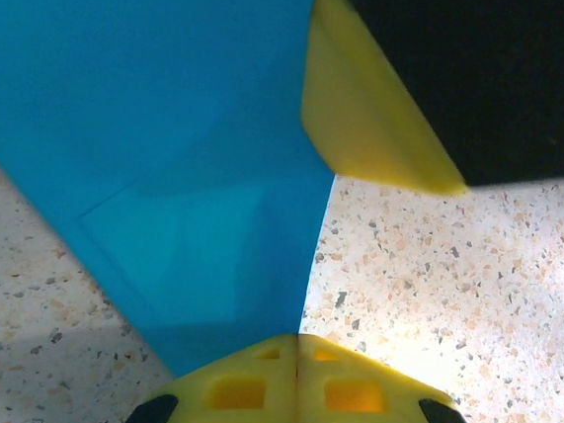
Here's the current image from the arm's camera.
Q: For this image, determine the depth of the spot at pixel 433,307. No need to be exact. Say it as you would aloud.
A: Thirteen centimetres
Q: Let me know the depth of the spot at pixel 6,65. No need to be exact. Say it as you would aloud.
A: Ten centimetres
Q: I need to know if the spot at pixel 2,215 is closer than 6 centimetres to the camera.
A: No
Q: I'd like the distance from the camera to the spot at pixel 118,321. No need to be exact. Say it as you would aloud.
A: Ten centimetres
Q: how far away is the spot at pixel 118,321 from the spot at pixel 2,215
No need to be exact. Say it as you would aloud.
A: Four centimetres
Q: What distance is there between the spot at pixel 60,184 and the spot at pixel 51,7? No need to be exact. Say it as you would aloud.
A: Five centimetres
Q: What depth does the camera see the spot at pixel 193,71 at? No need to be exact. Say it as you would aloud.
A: Twelve centimetres
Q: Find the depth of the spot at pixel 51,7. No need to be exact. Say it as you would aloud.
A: Eleven centimetres
